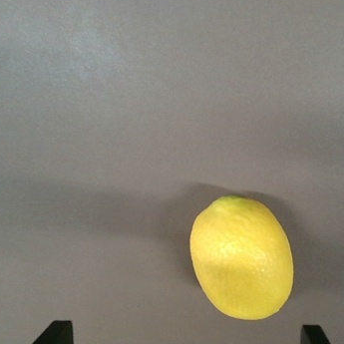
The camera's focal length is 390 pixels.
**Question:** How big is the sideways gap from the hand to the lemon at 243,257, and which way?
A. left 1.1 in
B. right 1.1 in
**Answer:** B

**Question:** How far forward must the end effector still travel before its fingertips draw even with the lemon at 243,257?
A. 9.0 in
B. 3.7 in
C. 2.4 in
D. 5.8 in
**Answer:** C

